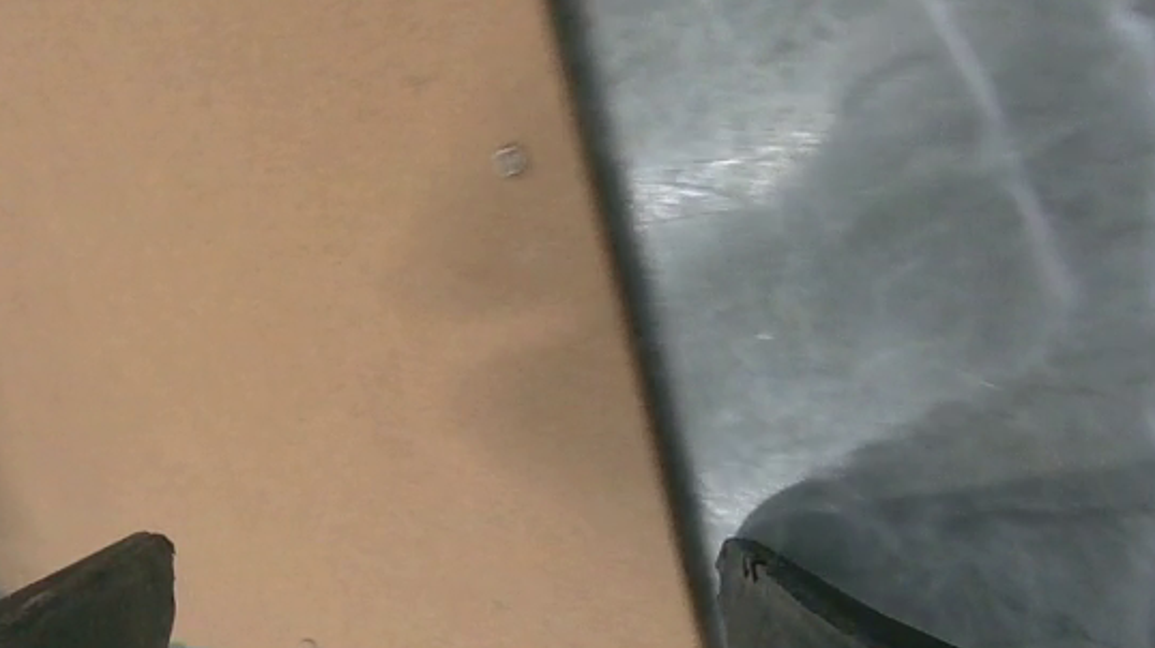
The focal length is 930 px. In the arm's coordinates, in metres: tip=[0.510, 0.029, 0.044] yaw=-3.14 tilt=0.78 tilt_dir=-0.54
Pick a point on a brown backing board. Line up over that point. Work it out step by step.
Brown backing board: pixel (224, 322)
Spot straight below the gripper: (551, 480)
Gap right in the image ≈ -0.091 m
Gap up in the image ≈ 0.008 m
Image right, in the arm's axes = (cos(yaw), sin(yaw)) = (cos(-3.14), sin(-3.14)) = (-1.000, -0.002)
Image up, in the arm's axes = (-sin(yaw), cos(yaw)) = (0.002, -1.000)
Move = gap right × image right + gap up × image up = -0.091 × (-1.000, -0.002) + 0.008 × (0.002, -1.000) = (0.091, -0.008) m
New position = tip + move = (0.510, 0.029) + (0.091, -0.008) = (0.601, 0.021) m
Distance to move = √(0.091² + (-0.008)²) = 0.091 m
Lined up before the move (within 0.02 m)? 0.091 ≥ 0.02, so no
